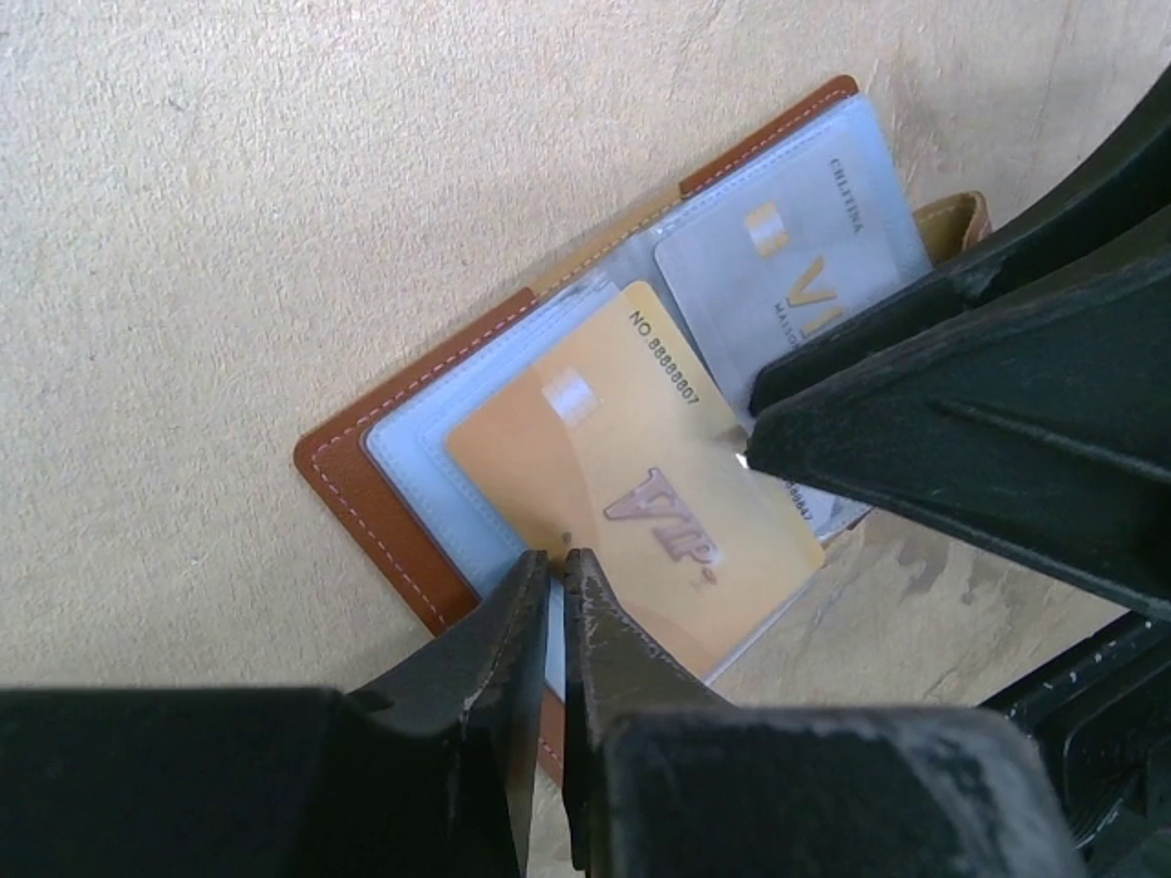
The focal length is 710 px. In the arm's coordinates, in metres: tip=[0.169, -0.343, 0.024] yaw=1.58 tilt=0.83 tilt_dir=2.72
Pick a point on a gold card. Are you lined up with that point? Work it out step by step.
Gold card: at (604, 452)
Going straight down, the gripper lands at: (533, 551)
Offset right in the image ~ 0.011 m
Offset up in the image ~ 0.023 m
Image right, in the arm's axes = (cos(yaw), sin(yaw)) = (cos(1.58), sin(1.58)) = (-0.009, 1.000)
Image up, in the arm's axes = (-sin(yaw), cos(yaw)) = (-1.000, -0.009)
Move = offset right * image right + offset up * image up = 0.011 * (-0.009, 1.000) + 0.023 * (-1.000, -0.009) = (-0.023, 0.011) m
Goal = tip + move = (0.169, -0.343) + (-0.023, 0.011) = (0.146, -0.332) m
Distance to move = sqrt((-0.023)**2 + 0.011**2) = 0.025 m
Lined up (within 0.02 m)? 0.025 >= 0.02, so no
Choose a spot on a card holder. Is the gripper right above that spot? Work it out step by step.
Card holder: at (335, 465)
Going straight down, the gripper lands at: (533, 551)
Offset right in the image ~ -0.042 m
Offset up in the image ~ 0.021 m
Image right, in the arm's axes = (cos(yaw), sin(yaw)) = (cos(1.58), sin(1.58)) = (-0.009, 1.000)
Image up, in the arm's axes = (-sin(yaw), cos(yaw)) = (-1.000, -0.009)
Move = offset right * image right + offset up * image up = -0.042 * (-0.009, 1.000) + 0.021 * (-1.000, -0.009) = (-0.021, -0.042) m
Goal = tip + move = (0.169, -0.343) + (-0.021, -0.042) = (0.148, -0.385) m
Distance to move = sqrt((-0.021)**2 + (-0.042)**2) = 0.047 m
Lined up (within 0.02 m)? 0.047 >= 0.02, so no
